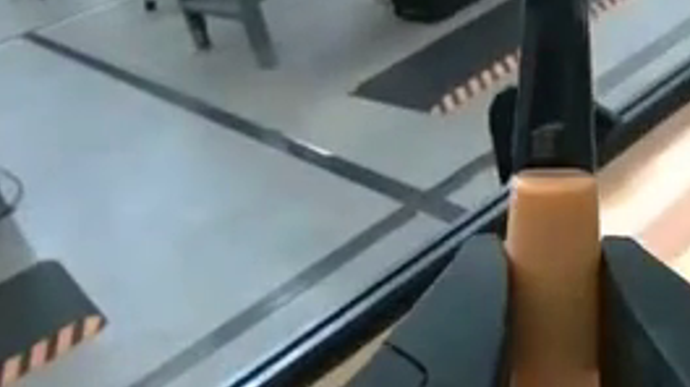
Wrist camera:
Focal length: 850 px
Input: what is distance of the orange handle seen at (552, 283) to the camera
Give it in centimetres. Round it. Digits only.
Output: 10
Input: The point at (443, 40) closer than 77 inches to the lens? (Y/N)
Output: N.
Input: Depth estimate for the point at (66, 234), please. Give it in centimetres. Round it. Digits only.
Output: 269
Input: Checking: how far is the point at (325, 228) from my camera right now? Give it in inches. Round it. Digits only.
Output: 91
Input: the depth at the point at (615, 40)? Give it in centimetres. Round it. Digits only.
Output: 279
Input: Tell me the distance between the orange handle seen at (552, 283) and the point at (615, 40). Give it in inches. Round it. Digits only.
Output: 114
